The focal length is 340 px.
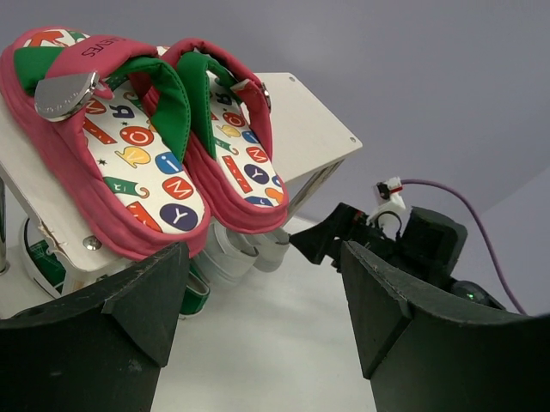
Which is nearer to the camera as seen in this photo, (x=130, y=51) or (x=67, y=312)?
(x=67, y=312)

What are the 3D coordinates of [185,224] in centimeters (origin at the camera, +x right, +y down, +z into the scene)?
(-6.3, 0.9, 23.1)

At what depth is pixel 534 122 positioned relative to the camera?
2.429ft

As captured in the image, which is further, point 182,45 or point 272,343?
point 272,343

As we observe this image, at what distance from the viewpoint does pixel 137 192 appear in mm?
229

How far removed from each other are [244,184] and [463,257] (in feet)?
2.922

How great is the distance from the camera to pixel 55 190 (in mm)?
236

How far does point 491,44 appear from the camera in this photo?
2.023 feet

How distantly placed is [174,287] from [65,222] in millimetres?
145

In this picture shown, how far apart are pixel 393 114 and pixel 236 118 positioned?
469 mm

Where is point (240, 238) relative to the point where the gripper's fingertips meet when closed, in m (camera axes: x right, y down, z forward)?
(-0.059, 0.032, 0.436)

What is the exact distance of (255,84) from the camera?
321 millimetres

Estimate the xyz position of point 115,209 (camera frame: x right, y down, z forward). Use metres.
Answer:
(-0.104, -0.001, 0.215)

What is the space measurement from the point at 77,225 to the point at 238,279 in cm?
37.4

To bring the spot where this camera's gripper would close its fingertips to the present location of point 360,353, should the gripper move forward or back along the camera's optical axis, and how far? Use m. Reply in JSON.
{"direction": "back", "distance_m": 0.028}

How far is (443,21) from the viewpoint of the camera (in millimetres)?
586

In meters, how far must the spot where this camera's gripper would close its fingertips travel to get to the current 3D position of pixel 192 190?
0.124

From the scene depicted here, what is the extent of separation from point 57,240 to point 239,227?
5.16 inches

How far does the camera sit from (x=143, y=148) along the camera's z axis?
0.258 metres

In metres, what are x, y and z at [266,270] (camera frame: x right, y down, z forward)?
(-0.021, 0.118, 0.660)

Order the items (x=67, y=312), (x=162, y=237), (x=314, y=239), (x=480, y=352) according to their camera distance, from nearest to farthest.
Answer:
1. (x=480, y=352)
2. (x=67, y=312)
3. (x=162, y=237)
4. (x=314, y=239)

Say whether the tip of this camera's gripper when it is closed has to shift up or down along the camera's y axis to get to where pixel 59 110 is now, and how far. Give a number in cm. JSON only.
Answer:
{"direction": "up", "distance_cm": 7.9}

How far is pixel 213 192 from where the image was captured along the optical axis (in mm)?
287

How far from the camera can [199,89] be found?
28.3 centimetres

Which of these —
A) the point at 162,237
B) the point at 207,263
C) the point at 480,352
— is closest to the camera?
the point at 480,352

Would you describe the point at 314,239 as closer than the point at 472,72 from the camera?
Yes

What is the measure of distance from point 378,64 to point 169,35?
1.268 feet
